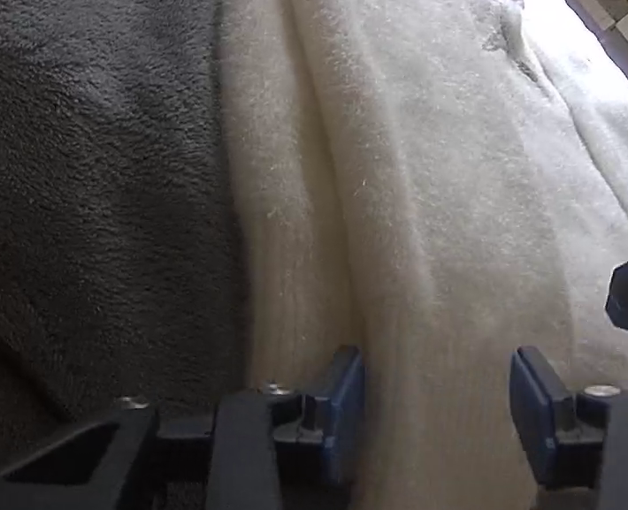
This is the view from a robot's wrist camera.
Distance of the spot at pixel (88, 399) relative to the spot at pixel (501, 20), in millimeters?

That's roughly 440 millimeters.

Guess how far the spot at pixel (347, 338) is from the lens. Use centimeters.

Somewhere near 17 centimeters.

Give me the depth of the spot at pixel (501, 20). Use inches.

19 inches or so.

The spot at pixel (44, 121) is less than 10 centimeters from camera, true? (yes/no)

No

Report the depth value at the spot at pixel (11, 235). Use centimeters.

14 centimeters from the camera.

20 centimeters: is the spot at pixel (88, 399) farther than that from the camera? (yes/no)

No

